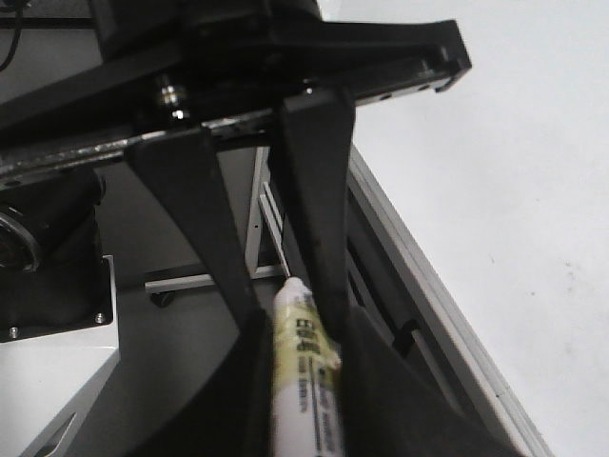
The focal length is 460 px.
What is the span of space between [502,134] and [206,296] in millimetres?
1103

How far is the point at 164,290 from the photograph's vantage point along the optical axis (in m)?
1.306

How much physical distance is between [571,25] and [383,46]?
0.398 m

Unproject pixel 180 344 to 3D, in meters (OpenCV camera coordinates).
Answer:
(-0.345, 0.339, 1.260)

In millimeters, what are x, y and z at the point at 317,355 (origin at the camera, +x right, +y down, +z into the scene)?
(2, 28, 96)

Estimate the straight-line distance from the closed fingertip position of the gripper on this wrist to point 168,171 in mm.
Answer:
57

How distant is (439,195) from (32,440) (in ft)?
1.337

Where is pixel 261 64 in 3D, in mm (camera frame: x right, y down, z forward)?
(-13, -42, 127)

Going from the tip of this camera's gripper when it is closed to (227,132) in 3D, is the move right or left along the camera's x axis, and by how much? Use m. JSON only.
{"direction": "left", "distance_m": 0.024}

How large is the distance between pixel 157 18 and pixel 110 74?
0.019 meters

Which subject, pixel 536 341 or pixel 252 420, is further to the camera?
pixel 536 341

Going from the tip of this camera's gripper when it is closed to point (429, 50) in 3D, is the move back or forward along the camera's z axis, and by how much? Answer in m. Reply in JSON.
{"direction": "forward", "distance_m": 0.034}

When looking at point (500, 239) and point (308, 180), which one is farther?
point (500, 239)

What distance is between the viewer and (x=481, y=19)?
508mm

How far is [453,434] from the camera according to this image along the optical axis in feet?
0.215

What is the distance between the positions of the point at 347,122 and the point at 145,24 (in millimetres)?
57

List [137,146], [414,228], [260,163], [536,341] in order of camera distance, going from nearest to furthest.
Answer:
[137,146]
[536,341]
[414,228]
[260,163]

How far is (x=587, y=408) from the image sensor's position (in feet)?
0.998

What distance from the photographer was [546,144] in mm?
402

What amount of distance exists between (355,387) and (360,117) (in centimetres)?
49.2

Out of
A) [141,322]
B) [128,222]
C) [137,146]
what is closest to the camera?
[137,146]

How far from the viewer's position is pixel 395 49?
0.468ft

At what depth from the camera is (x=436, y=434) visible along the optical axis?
64 mm

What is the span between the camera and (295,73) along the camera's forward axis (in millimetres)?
133

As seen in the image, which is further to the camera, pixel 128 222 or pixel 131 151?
pixel 128 222

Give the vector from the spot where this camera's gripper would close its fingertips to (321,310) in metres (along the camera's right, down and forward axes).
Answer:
(0.003, -0.006, 0.011)

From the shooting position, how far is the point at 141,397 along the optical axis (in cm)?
114.5
